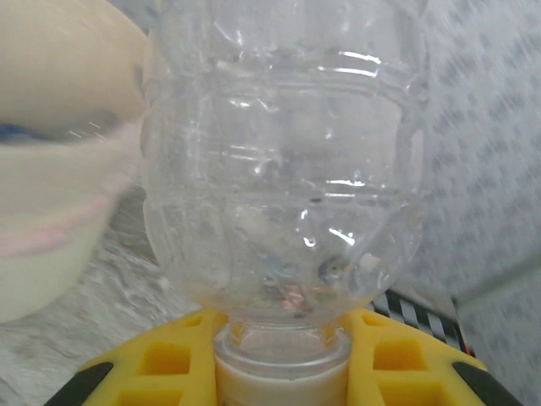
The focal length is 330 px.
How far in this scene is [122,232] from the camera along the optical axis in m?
0.520

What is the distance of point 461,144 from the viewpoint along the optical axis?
572mm

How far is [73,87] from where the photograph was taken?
1.272ft

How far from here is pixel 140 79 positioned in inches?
13.56

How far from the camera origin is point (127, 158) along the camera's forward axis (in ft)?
0.817

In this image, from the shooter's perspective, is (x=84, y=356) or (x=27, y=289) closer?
(x=27, y=289)

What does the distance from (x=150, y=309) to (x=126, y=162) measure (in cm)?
28.6

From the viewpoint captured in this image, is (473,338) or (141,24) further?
(473,338)

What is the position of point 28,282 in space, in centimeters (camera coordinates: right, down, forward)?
(-24.1, 7.8, 32.1)

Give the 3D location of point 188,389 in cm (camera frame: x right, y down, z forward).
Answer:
(-1.5, 3.2, 5.7)

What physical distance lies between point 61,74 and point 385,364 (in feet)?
1.489

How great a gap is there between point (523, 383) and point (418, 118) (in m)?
0.656

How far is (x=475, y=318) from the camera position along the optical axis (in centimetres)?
88.4

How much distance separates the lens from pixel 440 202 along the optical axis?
2.211 feet

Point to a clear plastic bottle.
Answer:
(283, 161)

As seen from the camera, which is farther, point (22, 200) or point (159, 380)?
point (22, 200)

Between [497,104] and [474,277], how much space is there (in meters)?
0.528

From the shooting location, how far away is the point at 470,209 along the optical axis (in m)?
0.686
